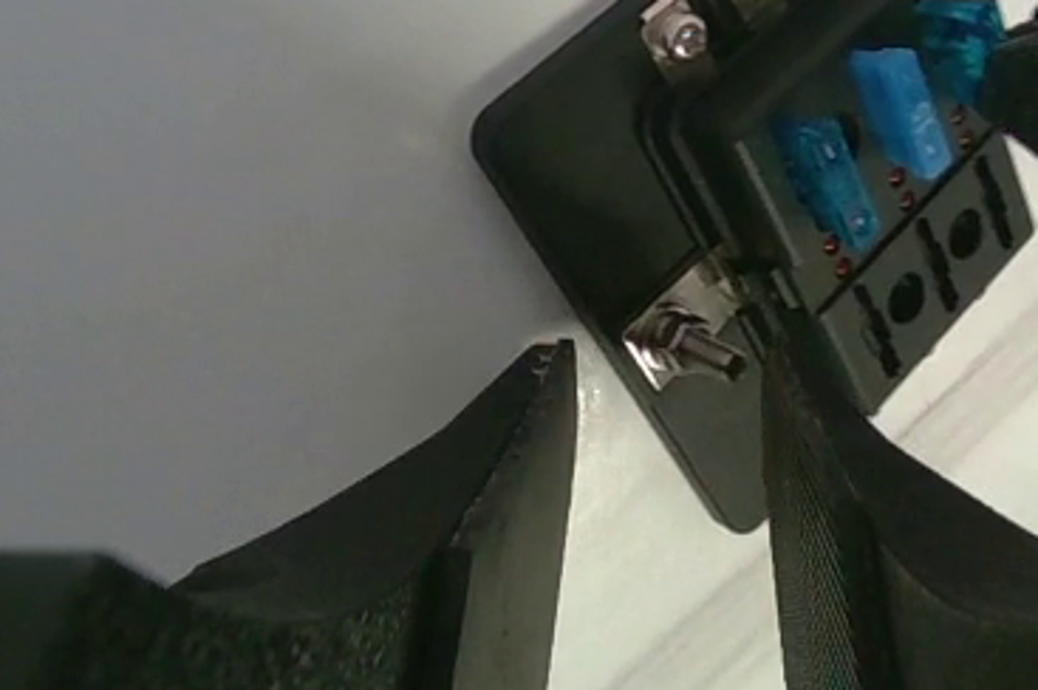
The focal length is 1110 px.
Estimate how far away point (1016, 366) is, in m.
0.23
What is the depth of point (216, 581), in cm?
7.5
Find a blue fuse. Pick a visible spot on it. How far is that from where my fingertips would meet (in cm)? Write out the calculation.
Where the fingertips would meet: at (620, 355), depth: about 15.0 cm
Blue fuse: at (889, 77), depth: about 14.5 cm
Ahead = object depth - fingertip depth = 14.5 - 15.0 = -0.5 cm
Right of the fingertips: about 3.5 cm
Down from the fingertips: about -3.7 cm
Total distance = sqrt(ahead^2 + right^2 + down^2) = sqrt((-0.5)^2 + 3.5^2 + (-3.7)^2) = 5.1 cm
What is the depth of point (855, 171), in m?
0.15
